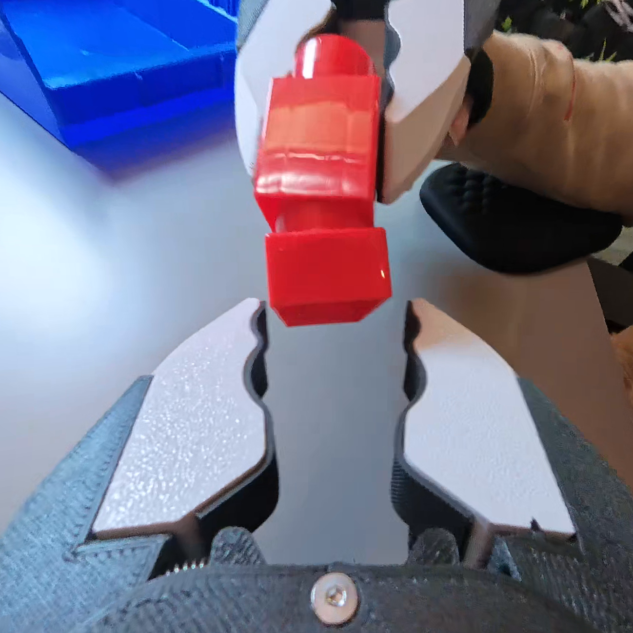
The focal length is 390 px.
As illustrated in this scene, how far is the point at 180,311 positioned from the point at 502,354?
0.663 ft

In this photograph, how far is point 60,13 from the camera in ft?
1.45

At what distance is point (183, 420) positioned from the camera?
0.266ft

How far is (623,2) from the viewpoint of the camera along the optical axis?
27.41 inches

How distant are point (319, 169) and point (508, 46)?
0.23 metres

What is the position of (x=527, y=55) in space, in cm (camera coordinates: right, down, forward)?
(13.9, -17.0, 25.5)

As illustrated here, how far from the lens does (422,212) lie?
0.33m

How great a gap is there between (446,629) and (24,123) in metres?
0.41

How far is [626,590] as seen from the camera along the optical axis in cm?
5.1

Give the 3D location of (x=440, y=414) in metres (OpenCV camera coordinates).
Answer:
(0.026, 0.021, 0.080)

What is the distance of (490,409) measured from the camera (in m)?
0.08

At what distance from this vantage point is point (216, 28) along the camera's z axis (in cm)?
39.7

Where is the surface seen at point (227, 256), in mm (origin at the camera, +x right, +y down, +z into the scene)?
(-59, -39, 267)

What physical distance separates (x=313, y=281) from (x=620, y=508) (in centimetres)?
7.5

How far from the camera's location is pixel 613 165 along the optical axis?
0.30m

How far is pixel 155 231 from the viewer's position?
0.27m
